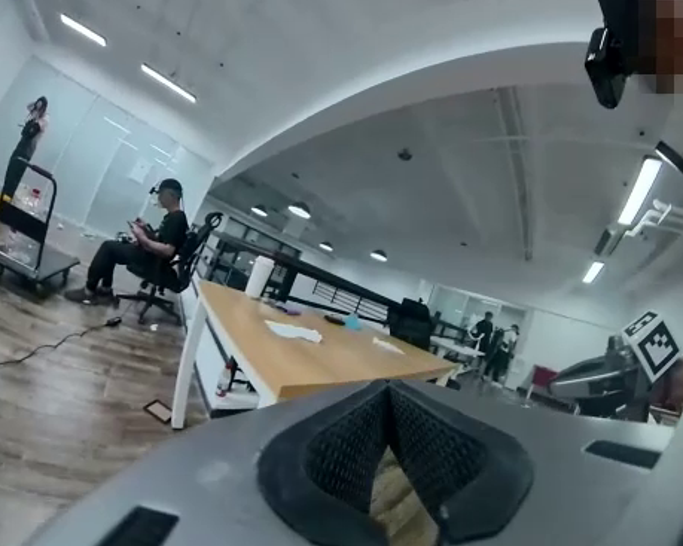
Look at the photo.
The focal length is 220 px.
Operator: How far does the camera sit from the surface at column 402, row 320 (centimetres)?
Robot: It's roughly 219.2 centimetres from the lens.
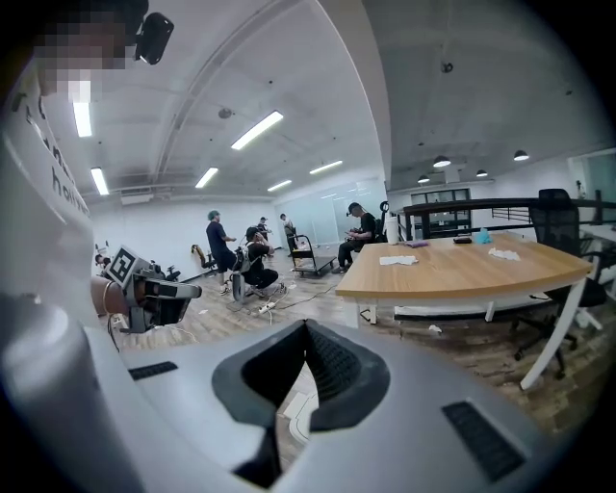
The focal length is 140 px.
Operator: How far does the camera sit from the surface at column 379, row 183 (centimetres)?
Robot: It's roughly 483.6 centimetres from the lens.
